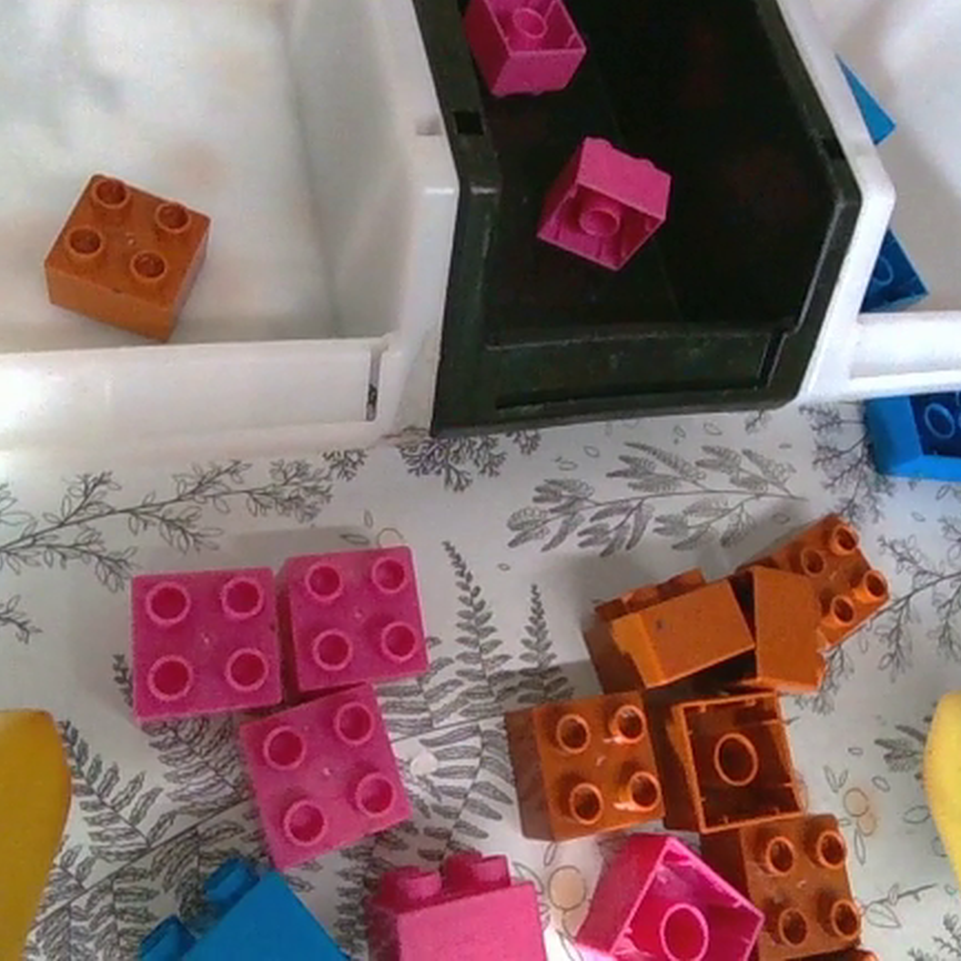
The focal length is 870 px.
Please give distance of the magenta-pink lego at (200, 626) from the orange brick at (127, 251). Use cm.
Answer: 9.7 centimetres
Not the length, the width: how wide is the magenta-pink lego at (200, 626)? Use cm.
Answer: 3.1 centimetres
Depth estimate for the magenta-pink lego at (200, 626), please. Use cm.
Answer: 19.3 centimetres
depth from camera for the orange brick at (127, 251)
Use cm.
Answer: 21.9 centimetres
